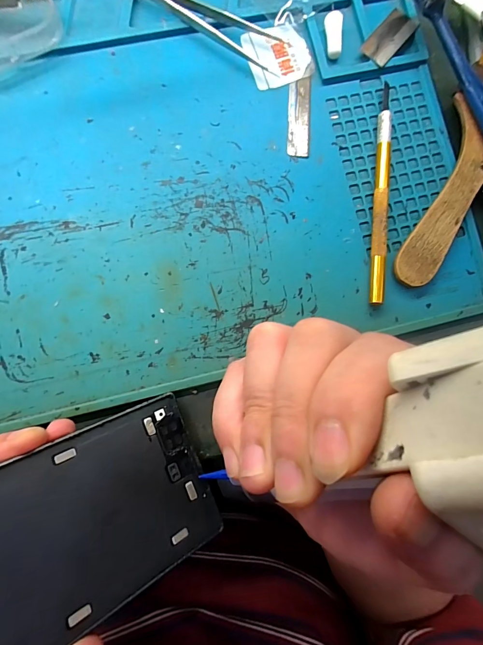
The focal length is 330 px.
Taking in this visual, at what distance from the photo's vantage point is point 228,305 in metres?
0.190

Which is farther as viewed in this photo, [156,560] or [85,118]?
[85,118]

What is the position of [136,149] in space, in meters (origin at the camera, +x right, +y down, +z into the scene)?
(-0.061, -0.101, 0.193)

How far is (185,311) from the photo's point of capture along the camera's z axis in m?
0.188

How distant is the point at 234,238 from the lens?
19.3 cm

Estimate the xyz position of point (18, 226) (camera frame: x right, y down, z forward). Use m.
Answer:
(-0.126, -0.055, 0.186)

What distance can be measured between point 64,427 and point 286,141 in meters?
0.198

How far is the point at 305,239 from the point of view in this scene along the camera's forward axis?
0.196 m

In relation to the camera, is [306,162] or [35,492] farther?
[306,162]

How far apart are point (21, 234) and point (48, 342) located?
63mm

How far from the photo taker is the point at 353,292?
194mm

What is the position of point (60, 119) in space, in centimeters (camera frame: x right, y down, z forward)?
(-10.5, -11.8, 19.1)

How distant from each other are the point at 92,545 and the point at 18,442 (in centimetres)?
5.5

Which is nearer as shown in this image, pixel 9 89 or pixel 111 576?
pixel 111 576

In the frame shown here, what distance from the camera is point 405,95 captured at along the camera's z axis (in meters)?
0.206

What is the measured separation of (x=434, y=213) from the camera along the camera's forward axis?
190 mm

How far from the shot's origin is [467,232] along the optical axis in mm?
200

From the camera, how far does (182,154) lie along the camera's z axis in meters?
0.194

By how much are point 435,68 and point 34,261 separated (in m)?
0.273

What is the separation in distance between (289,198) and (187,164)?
0.064 metres

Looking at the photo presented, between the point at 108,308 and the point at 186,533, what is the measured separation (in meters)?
0.124
